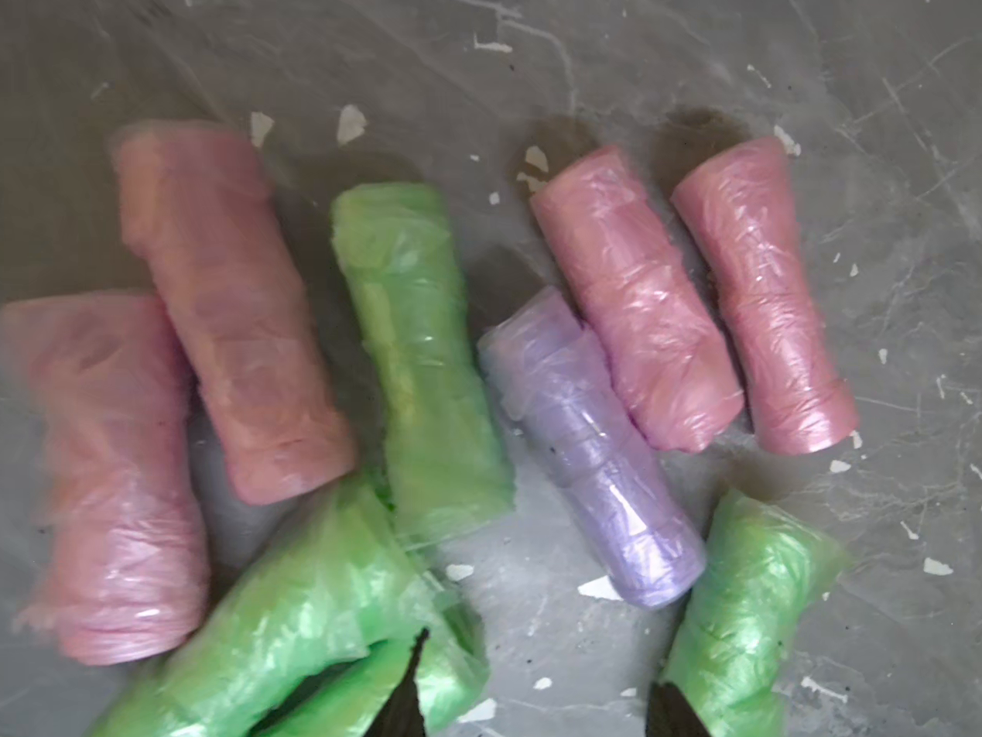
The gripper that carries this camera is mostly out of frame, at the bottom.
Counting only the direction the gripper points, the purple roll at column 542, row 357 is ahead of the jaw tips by 9.3cm.
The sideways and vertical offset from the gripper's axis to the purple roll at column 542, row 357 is 0.4cm to the right and 3.0cm up.
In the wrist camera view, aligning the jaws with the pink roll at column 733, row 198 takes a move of 6.7cm to the right and 7.1cm up.
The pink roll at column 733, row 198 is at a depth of 17.2cm.
